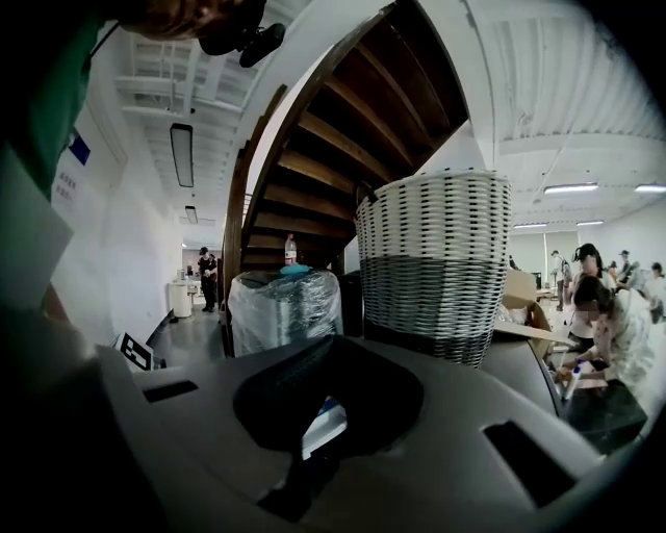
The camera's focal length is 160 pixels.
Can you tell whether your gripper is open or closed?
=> No, it's not clear
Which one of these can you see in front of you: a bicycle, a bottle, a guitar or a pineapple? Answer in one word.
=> Bottle
What is the distance between the camera and point 222,311?
=> Roughly 1.496 meters.
Where along the depth axis is point 318,282, counting from the camera?
=> Roughly 0.807 meters.
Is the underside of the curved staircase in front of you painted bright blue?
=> No, the underside of the staircase is brown.
Estimate the camera's range to point 385,290.
=> Roughly 0.311 meters.
